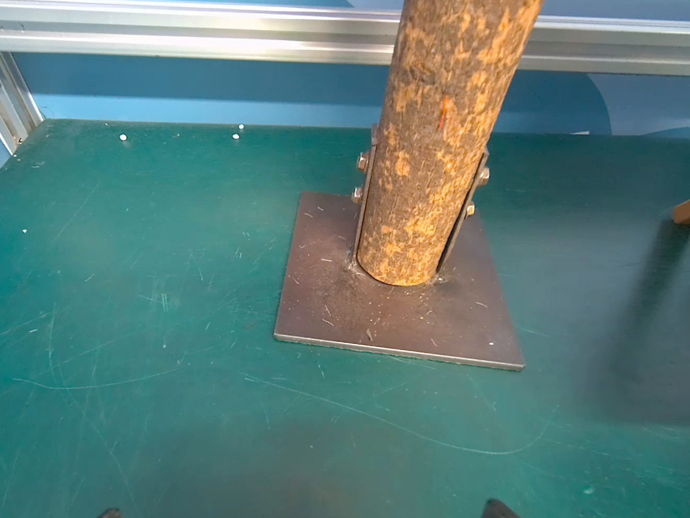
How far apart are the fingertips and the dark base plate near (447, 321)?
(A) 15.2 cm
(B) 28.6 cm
A
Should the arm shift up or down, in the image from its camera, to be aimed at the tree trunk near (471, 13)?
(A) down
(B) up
B
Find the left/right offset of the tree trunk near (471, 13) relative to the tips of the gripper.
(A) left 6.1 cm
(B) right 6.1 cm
B
